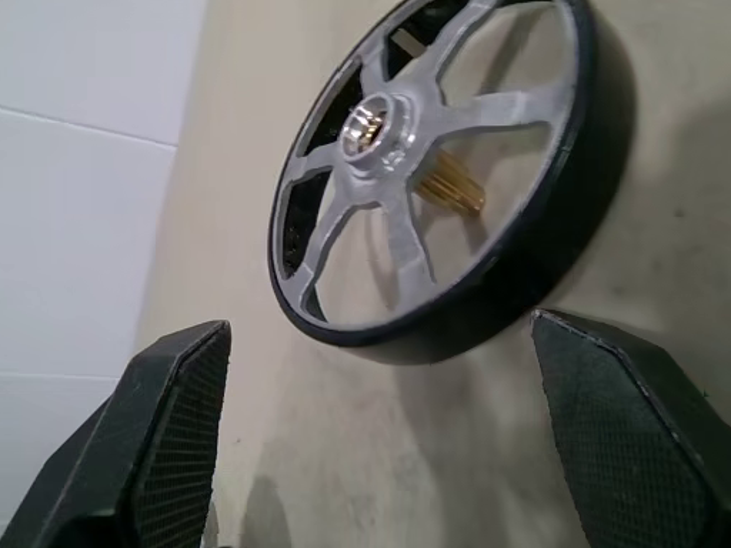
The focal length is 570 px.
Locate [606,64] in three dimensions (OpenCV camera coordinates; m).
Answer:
(0.038, -0.033, 0.090)

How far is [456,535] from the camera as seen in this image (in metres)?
0.110

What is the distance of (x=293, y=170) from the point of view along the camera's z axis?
0.146 metres

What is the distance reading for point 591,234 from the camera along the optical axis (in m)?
0.096

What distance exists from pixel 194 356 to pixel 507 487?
6.1 cm

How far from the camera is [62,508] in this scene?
55 millimetres

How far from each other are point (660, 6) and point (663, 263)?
0.139ft

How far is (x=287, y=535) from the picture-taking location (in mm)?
172

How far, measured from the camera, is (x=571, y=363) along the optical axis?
0.290ft

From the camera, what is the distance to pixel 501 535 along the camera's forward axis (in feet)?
0.332

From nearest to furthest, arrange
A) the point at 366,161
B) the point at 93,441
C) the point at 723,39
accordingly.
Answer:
the point at 93,441 < the point at 723,39 < the point at 366,161

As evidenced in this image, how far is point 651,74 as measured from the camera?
0.092m

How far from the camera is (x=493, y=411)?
0.353ft

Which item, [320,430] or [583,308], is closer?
[583,308]

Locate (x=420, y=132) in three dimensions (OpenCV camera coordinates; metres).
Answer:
(0.011, -0.028, 0.111)

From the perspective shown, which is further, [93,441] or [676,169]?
[676,169]

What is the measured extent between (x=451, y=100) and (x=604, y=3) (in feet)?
0.139

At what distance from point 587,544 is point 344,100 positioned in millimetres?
114

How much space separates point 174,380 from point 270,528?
0.132m

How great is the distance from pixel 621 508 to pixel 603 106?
59 mm

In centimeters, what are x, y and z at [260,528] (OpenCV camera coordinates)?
(-3.7, 8.9, 19.0)

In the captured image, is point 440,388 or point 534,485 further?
point 440,388

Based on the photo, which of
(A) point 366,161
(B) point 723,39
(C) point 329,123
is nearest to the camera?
(B) point 723,39
